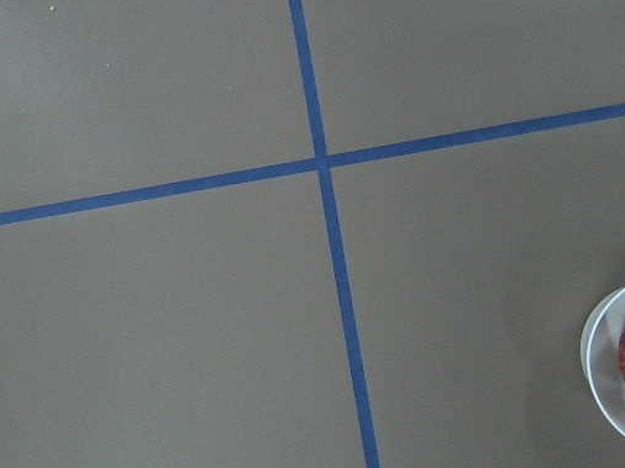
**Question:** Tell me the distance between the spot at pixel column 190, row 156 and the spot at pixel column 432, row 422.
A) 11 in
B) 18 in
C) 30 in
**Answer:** A

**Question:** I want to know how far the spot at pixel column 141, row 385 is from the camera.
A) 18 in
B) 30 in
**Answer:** A

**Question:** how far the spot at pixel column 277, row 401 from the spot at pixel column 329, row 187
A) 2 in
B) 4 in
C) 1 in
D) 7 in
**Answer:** D

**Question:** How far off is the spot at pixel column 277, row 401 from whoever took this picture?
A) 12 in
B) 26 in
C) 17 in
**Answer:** C

